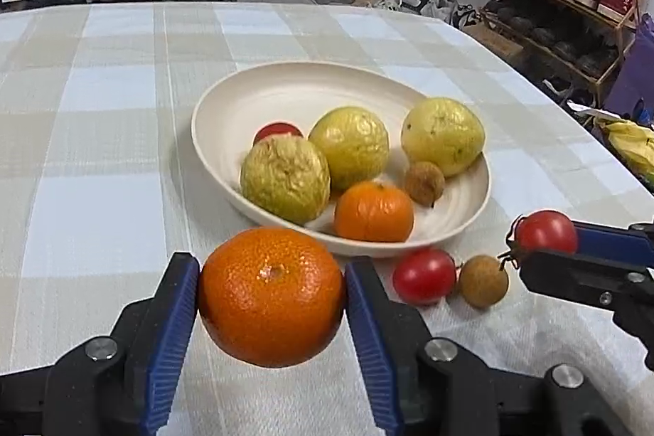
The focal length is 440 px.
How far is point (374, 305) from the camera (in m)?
0.086
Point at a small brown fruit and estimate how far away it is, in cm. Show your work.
Position in the image: (425, 183)
Opposite edges: (409, 167), (439, 198)
Apparent size = √((439 - 409)² + (198 - 167)²) = 43 px
True size ≈ 2.8 cm
Distance from the camera = focal length × true size / apparent size = 440 × 2.8 / 43 = 28.7 cm
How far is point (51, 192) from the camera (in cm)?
26.2
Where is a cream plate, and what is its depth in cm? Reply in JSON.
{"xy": [283, 83], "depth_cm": 37.6}
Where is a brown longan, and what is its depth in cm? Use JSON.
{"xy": [483, 280], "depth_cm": 18.8}
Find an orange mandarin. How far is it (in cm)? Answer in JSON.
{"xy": [272, 307], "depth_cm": 9.3}
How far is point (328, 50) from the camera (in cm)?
45.5
